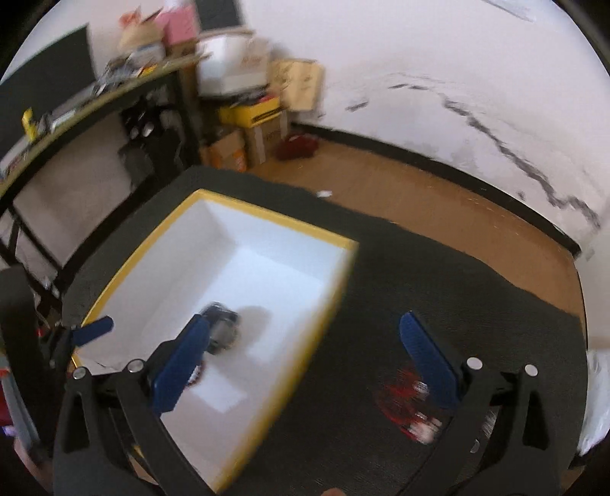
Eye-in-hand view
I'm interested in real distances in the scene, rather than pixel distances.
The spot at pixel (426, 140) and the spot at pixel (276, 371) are 145.6 cm apart.
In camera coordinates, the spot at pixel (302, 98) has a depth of 124.2 cm.
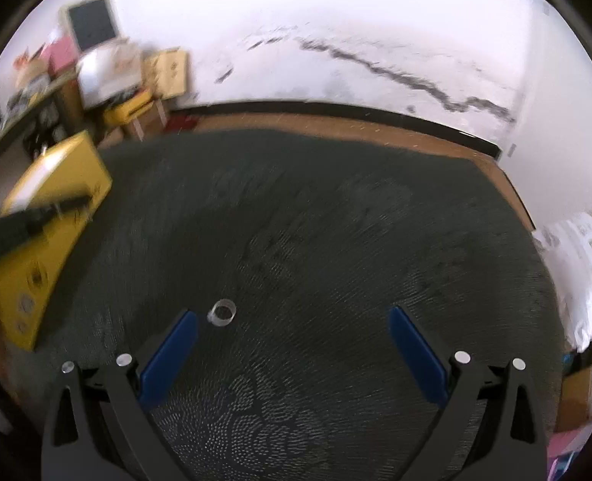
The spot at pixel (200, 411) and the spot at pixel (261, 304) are 10.5 cm apart.
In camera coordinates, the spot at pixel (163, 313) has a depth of 17.9 cm.
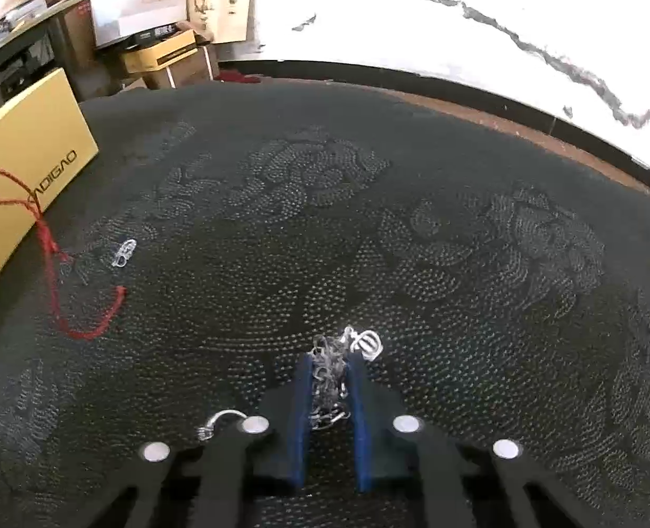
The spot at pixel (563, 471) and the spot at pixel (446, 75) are 145.0 cm apart.
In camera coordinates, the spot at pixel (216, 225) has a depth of 16.9 cm.
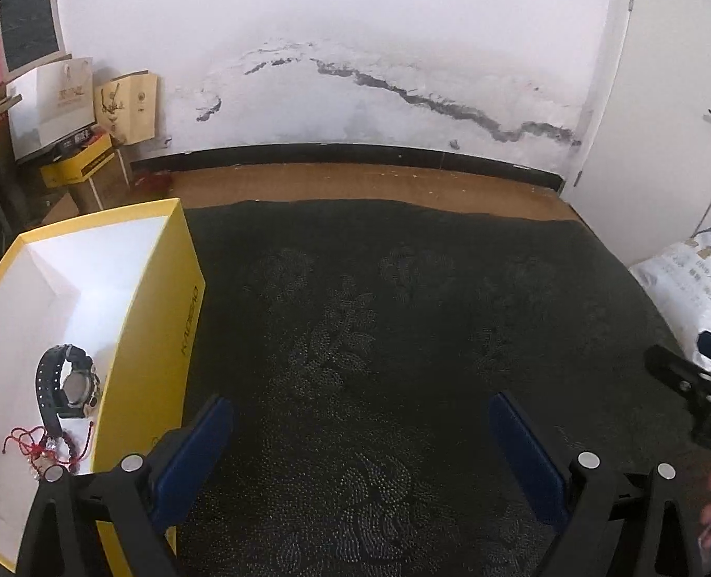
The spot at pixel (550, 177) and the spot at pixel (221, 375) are 201.5 cm apart.
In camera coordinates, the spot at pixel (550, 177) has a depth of 160.0 cm.
